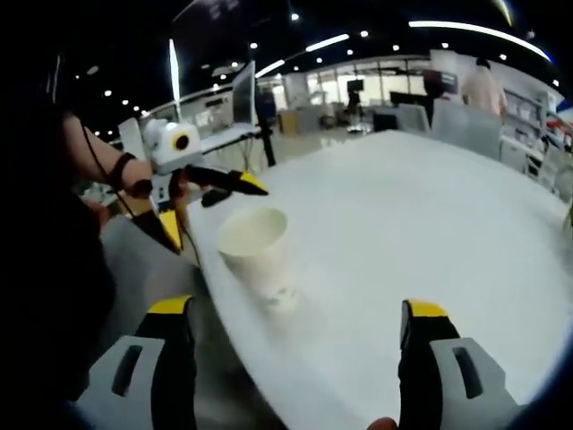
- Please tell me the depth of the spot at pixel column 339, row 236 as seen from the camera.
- 318 mm
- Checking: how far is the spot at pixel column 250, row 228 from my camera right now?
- 199 mm
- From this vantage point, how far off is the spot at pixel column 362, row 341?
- 166 mm
